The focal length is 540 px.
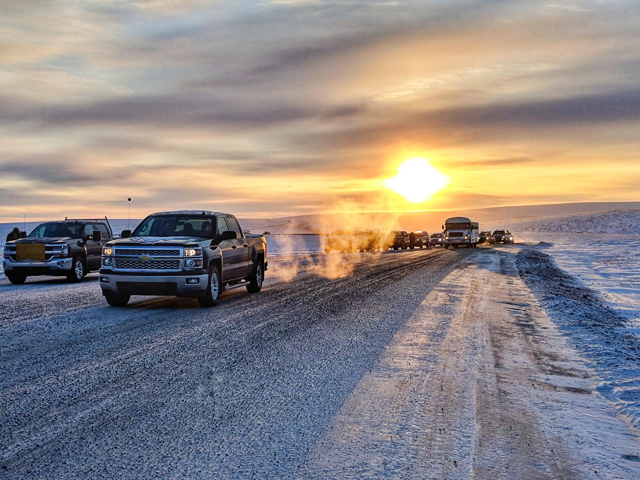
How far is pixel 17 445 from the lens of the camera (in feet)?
13.8

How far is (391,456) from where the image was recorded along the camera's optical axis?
163 inches

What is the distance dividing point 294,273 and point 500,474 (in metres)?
17.8

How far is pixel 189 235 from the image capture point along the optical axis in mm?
12902

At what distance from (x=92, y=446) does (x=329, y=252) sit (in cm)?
4140

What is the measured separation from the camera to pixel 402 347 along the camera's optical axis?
320 inches

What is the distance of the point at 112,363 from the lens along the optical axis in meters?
6.86

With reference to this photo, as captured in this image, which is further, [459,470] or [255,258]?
[255,258]

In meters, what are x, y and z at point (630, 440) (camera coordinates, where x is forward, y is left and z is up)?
(4.69, -2.65, -1.71)

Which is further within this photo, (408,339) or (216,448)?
(408,339)

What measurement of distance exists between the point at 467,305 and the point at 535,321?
2026 mm

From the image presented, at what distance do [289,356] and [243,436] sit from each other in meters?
2.90

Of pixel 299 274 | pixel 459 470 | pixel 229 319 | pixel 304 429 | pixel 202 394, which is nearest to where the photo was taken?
pixel 459 470

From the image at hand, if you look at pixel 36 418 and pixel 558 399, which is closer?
pixel 36 418

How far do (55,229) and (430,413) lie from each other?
54.7 ft

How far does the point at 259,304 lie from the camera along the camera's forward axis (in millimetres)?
12485

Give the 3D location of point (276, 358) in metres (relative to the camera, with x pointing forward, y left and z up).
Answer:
(7.30, 0.58, -1.60)

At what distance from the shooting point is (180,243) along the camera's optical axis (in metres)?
11.7

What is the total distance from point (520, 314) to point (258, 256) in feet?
23.3

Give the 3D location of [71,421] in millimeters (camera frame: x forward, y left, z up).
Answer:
(4787, 2202, -1611)

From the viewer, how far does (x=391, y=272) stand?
851 inches

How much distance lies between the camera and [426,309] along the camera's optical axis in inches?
475

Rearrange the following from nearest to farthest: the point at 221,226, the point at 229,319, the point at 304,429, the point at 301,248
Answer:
the point at 304,429 → the point at 229,319 → the point at 221,226 → the point at 301,248
